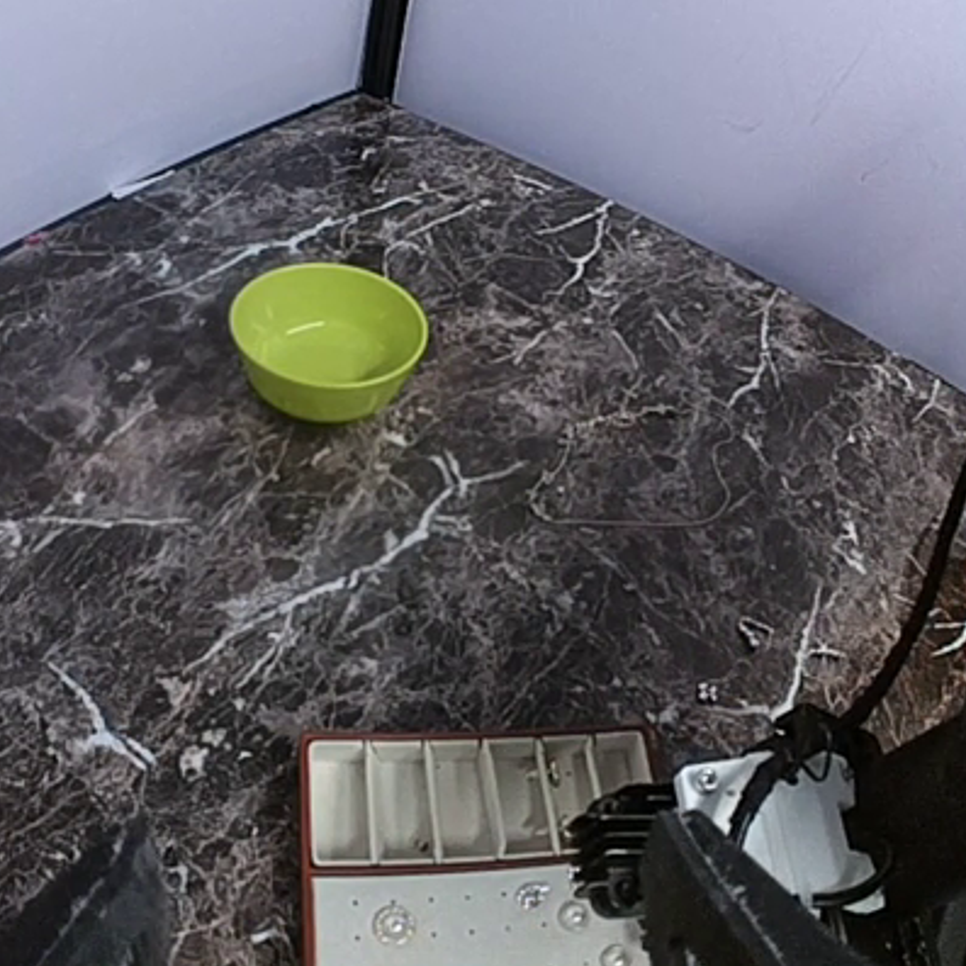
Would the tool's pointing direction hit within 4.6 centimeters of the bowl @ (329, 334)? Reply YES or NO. NO
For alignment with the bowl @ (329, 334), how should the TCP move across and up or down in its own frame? It's 0.042 meters left and 0.074 meters down in the gripper's frame.
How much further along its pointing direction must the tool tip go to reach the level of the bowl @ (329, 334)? Close to 0.436 meters.
